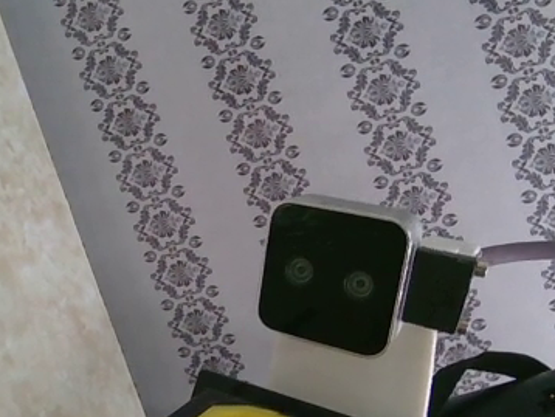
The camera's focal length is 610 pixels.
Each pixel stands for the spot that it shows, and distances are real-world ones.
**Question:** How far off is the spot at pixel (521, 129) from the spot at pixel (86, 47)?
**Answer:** 18.3 inches

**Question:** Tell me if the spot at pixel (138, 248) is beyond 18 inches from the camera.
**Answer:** Yes

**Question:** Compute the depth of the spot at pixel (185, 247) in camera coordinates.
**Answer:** 27.0 inches

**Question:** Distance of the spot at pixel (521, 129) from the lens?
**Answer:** 25.8 inches

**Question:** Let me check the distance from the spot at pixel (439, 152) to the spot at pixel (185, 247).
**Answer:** 11.3 inches

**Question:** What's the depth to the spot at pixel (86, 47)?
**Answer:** 26.5 inches

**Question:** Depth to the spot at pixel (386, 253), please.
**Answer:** 6.9 inches

